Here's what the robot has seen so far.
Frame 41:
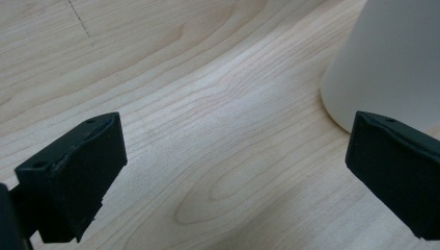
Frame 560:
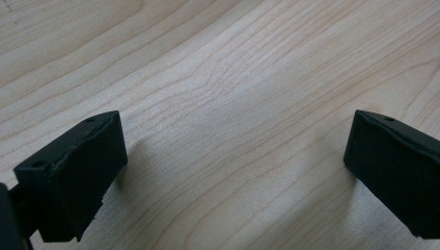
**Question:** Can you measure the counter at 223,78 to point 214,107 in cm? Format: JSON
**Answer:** {"estimate_cm": 1.7}

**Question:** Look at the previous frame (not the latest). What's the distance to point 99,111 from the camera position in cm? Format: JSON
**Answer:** {"estimate_cm": 15.2}

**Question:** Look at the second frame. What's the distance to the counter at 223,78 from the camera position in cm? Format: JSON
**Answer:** {"estimate_cm": 11.3}

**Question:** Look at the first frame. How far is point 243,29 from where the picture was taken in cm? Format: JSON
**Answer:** {"estimate_cm": 18.8}

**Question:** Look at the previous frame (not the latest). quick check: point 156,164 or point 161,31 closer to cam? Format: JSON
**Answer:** {"estimate": "point 156,164"}

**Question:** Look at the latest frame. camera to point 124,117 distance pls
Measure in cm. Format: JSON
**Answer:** {"estimate_cm": 10.5}

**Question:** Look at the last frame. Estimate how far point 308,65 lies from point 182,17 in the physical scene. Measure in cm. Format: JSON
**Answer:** {"estimate_cm": 7.5}

